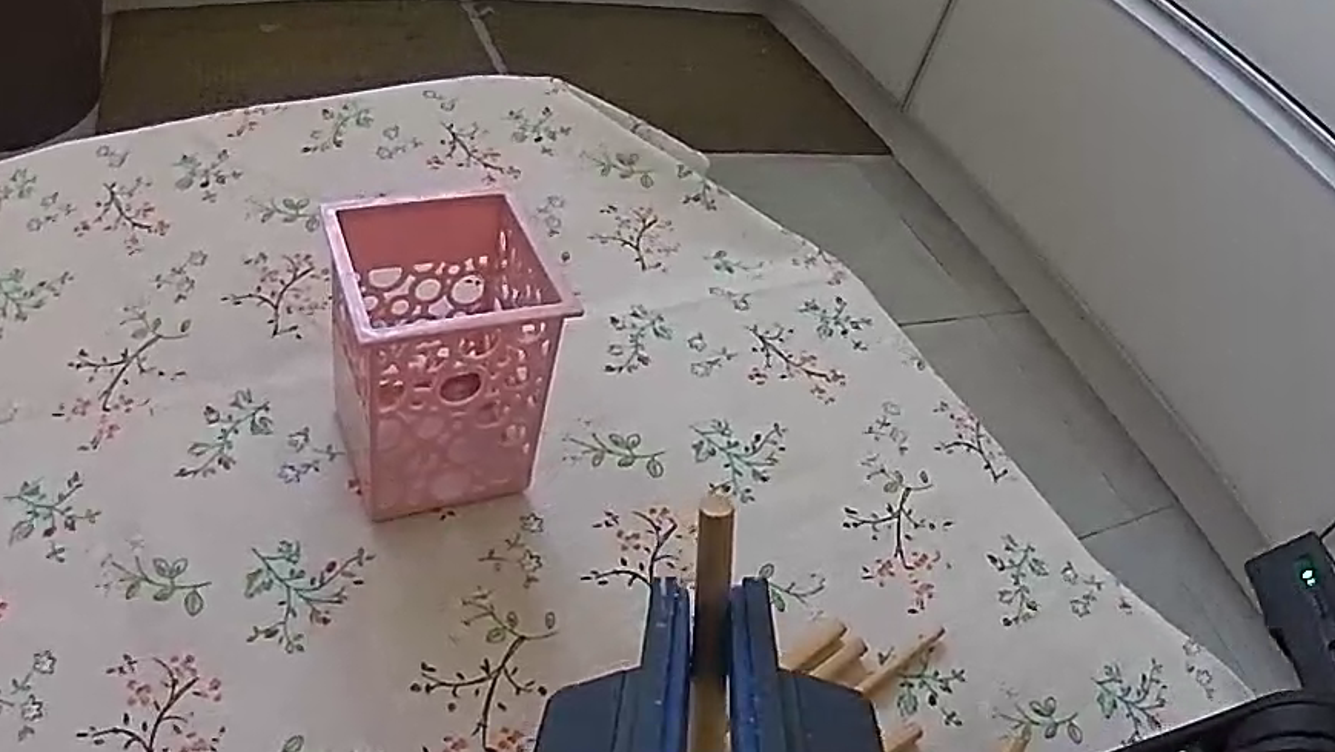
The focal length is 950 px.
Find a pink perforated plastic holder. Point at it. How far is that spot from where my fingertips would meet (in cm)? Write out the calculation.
Where the fingertips would meet: at (713, 622), depth ≈ 13.1 cm
Pink perforated plastic holder: at (447, 332), depth ≈ 29.3 cm
Forward = object depth - fingertip depth = 29.3 - 13.1 = 16.2 cm
Right of the fingertips ≈ -8.5 cm
Down from the fingertips ≈ -4.8 cm
Straight-line distance = sqrt(forward^2 + right^2 + down^2) = sqrt(16.2^2 + (-8.5)^2 + (-4.8)^2) = 18.9 cm
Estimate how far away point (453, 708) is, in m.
0.307
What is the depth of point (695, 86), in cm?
122.8
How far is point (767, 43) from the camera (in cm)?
139.5
